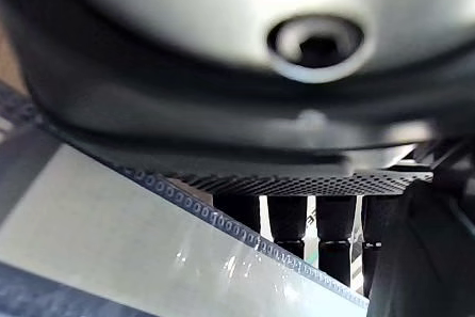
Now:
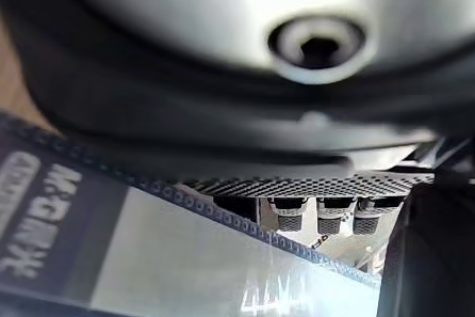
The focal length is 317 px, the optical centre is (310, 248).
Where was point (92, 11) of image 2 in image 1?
on the gripper
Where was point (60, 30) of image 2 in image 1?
on the gripper
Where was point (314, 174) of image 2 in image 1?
on the gripper
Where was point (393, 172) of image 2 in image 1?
on the gripper
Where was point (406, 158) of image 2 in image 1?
on the gripper
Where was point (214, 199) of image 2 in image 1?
on the gripper
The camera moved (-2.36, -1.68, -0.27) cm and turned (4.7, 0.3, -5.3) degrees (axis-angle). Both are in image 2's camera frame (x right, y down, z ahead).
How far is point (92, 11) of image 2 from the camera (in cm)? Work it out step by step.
In image 1: it moves with the camera, so can't triangulate
Depth: about 3.7 cm
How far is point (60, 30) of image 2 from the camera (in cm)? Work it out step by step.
In image 1: it moves with the camera, so can't triangulate
Depth: about 3.8 cm
